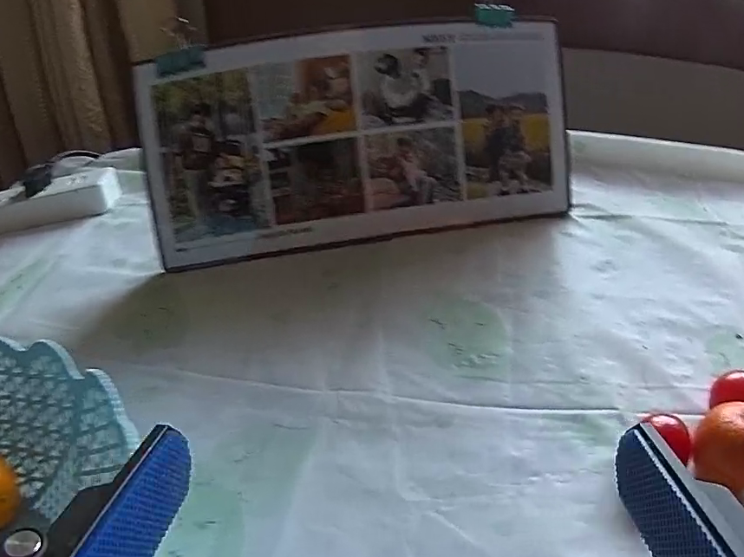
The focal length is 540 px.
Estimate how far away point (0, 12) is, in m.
0.549
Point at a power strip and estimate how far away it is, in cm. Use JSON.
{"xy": [45, 200], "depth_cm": 41.0}
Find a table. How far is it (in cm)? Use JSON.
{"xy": [405, 373], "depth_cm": 25.8}
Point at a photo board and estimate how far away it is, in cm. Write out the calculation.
Location: (357, 139)
Opposite edges: (339, 32), (370, 239)
Span in pixels = √((370 − 339)² + (239 − 32)²) = 209 px
True span ≈ 14.0 cm
Distance = focal length × true span ÷ span in pixels = 540 × 14.0 ÷ 209 = 36.2 cm
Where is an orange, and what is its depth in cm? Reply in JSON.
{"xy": [736, 447], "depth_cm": 17.3}
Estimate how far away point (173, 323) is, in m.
0.297
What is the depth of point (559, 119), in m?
0.359
